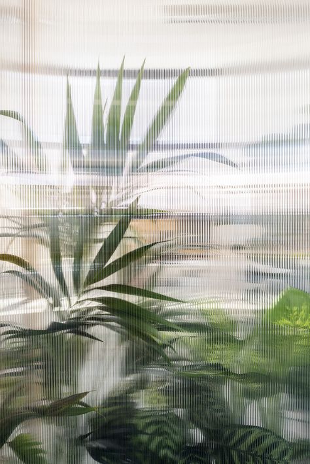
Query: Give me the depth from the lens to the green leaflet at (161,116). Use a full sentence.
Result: The estimated depth of the green leaflet at (161,116) from the camera is 6.1 feet.
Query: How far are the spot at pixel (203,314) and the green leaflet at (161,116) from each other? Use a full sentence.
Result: From the spot at pixel (203,314) to the green leaflet at (161,116) it is 1.8 feet.
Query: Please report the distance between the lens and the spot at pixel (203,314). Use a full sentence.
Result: In this image, the depth of the spot at pixel (203,314) is roughly 6.1 feet.
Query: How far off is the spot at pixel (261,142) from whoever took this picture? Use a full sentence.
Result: The image puts the spot at pixel (261,142) at a depth of 6.1 feet.
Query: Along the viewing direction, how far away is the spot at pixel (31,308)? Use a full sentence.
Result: From the viewpoint of this photo, the spot at pixel (31,308) is 6.1 feet away.
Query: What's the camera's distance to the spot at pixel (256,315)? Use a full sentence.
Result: The spot at pixel (256,315) has a depth from the camera of 6.1 feet.
